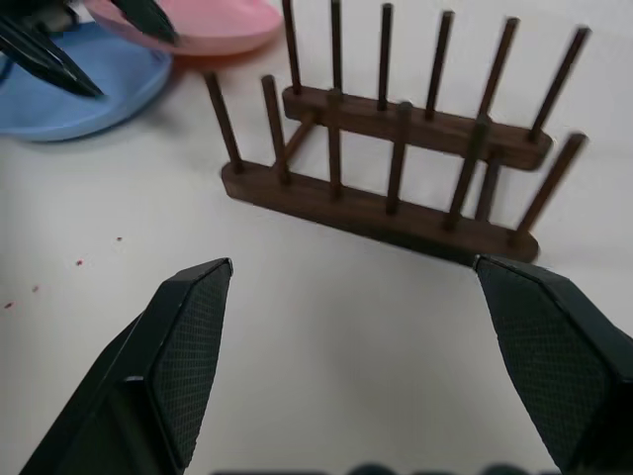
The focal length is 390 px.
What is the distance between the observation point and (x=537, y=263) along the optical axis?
227 mm

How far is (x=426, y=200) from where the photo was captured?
0.884ft

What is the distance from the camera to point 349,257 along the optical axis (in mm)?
243

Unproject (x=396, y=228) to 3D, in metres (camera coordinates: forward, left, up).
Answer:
(0.237, -0.051, 0.006)

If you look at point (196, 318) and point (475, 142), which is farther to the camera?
point (475, 142)

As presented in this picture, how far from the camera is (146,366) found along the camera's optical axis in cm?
6.0

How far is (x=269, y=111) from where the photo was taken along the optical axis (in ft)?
0.732

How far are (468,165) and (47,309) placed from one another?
0.252 meters

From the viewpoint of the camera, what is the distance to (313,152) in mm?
305

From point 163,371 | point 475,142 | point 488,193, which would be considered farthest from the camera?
point 488,193

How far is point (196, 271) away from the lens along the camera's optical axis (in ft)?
0.292

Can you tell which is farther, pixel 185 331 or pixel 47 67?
pixel 47 67

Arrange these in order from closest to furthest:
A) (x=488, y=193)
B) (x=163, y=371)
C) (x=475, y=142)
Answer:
(x=163, y=371)
(x=475, y=142)
(x=488, y=193)

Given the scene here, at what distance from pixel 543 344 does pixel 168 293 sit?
0.242 ft

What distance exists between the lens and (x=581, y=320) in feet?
0.221

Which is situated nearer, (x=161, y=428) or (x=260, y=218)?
(x=161, y=428)

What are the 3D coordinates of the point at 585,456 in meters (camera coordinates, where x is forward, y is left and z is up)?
(0.065, -0.046, -0.037)

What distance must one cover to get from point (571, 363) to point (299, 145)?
26.6 cm

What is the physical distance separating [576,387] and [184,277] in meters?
0.077

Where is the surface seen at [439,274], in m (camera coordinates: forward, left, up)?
(0.229, -0.075, -0.022)

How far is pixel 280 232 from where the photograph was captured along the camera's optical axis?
0.847 ft

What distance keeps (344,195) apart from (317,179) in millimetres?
24

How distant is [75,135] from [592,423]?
14.46 inches
